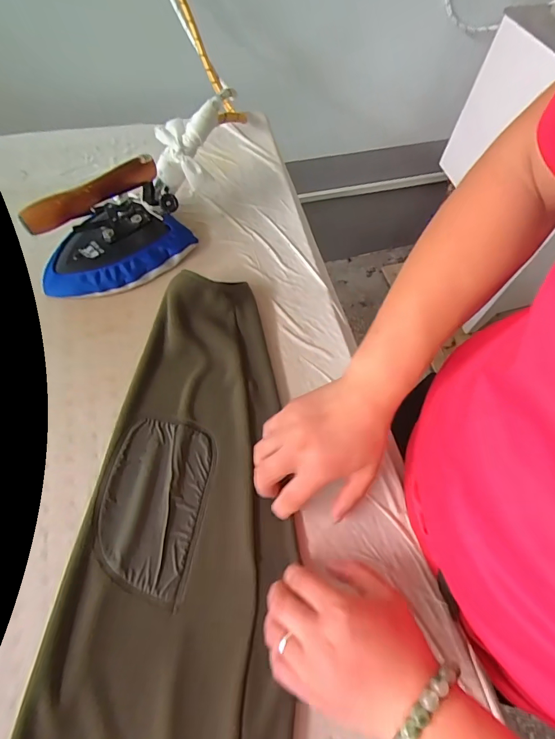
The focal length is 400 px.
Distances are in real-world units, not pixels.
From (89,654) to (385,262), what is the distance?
1.722 m

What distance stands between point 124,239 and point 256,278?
0.184 metres

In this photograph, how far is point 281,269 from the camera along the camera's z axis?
0.573 metres

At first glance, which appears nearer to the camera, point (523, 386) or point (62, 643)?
point (523, 386)

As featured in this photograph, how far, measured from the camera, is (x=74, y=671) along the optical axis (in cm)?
34.3

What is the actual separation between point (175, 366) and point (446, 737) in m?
0.400

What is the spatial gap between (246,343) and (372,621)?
31.6 cm

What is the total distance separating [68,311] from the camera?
52.2 cm

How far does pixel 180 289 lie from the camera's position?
478 mm

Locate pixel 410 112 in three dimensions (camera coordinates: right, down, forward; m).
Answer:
(0.397, -0.767, 1.208)

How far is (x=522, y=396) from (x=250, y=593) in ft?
0.956

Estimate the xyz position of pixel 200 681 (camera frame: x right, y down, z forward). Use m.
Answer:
(-0.065, 0.263, 0.341)

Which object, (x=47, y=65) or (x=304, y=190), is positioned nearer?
(x=47, y=65)

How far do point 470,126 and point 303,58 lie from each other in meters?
0.519

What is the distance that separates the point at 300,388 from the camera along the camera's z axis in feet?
1.601

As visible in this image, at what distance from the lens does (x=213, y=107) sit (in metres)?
0.536

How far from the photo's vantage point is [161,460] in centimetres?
43.0

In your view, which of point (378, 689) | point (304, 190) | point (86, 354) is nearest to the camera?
point (378, 689)

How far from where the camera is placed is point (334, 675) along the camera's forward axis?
0.292m

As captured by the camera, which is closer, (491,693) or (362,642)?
(362,642)

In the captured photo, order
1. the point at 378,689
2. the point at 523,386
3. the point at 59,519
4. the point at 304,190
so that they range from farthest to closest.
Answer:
the point at 304,190 → the point at 59,519 → the point at 378,689 → the point at 523,386

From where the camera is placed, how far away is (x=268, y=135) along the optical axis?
694 millimetres

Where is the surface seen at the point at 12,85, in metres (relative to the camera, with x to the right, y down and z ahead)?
(-0.729, -0.782, 1.111)
